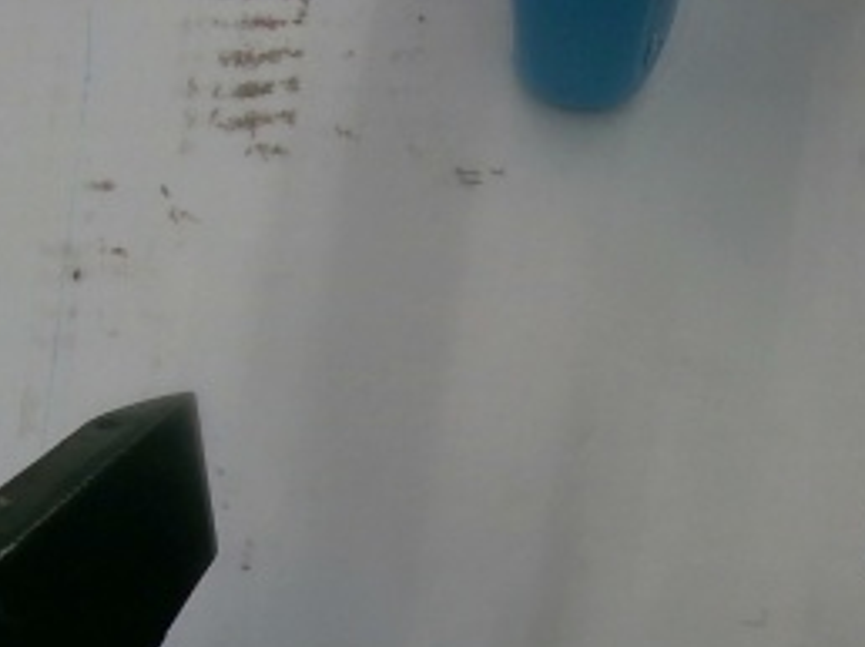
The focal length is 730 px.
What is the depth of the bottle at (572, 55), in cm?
21.2
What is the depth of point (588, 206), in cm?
23.2
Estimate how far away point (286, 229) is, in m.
0.241
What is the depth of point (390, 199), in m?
0.238
